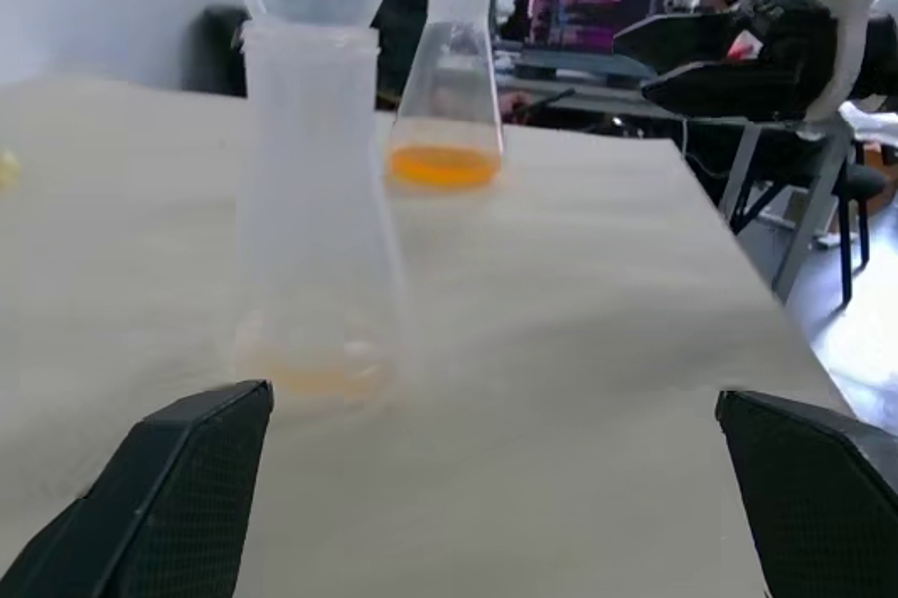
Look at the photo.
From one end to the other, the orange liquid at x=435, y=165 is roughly 8.8 cm.
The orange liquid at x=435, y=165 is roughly 3.2 cm across.
